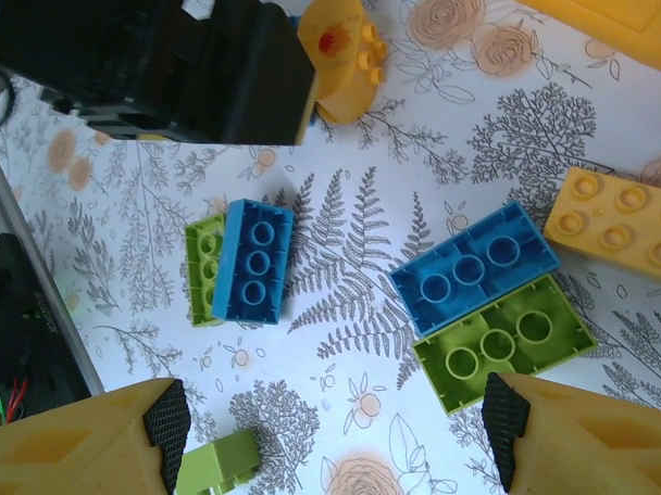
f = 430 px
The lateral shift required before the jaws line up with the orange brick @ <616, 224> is 0.109 meters to the right.
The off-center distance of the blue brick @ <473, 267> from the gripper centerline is 0.061 meters to the right.
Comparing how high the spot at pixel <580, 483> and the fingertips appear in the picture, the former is lower.
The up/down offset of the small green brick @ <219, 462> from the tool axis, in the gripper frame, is 0.116 meters down.
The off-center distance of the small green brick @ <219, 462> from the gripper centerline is 0.055 meters to the left.
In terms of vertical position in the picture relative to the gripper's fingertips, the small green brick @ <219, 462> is further down.
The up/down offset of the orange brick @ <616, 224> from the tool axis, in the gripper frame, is 0.007 meters up.
